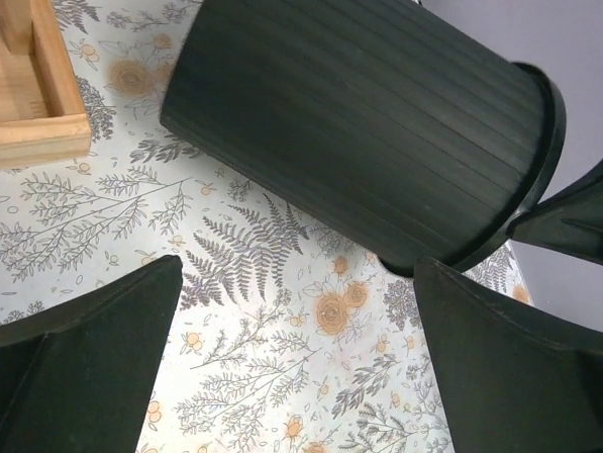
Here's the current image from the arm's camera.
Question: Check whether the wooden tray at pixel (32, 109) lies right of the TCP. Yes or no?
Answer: no

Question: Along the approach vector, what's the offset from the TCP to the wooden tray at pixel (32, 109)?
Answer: about 0.19 metres

